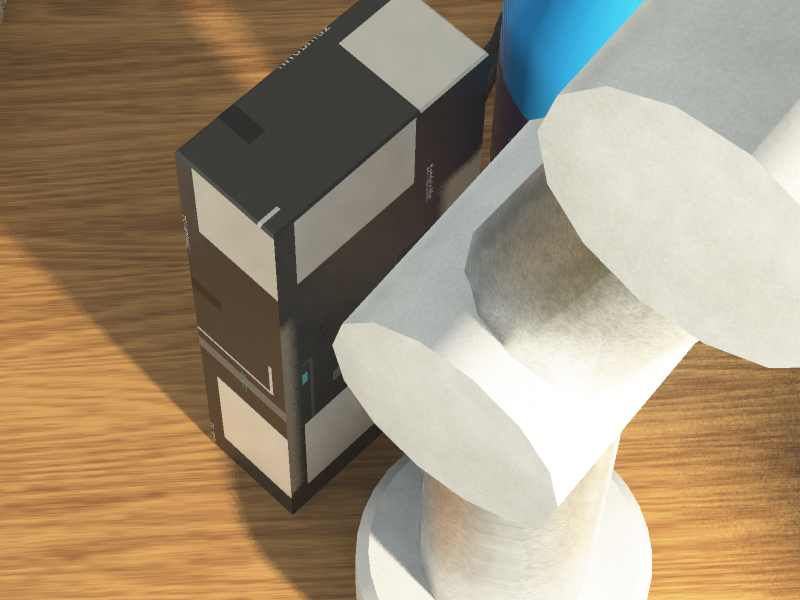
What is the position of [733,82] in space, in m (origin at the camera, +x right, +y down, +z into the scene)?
(0.058, -0.038, 0.409)

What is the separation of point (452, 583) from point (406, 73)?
0.159 metres

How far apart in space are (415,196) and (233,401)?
10.7 centimetres

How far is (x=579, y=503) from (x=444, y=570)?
0.067 metres

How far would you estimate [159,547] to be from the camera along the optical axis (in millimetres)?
769

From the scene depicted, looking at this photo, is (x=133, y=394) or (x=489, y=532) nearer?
(x=489, y=532)

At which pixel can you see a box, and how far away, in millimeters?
(320,225), 632 millimeters

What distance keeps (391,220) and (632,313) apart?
0.579ft

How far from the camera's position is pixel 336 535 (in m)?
0.772

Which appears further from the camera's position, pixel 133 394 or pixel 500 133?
pixel 133 394

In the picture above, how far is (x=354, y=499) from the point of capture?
0.778 meters

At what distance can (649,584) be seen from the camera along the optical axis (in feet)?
2.401

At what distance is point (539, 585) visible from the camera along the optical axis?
69.0 cm

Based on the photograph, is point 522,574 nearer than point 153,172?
Yes

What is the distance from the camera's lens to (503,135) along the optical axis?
27.46 inches

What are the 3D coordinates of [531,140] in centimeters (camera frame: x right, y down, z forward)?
(3.3, -4.0, 59.4)

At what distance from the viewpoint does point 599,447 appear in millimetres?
576

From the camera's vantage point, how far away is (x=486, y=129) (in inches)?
33.35
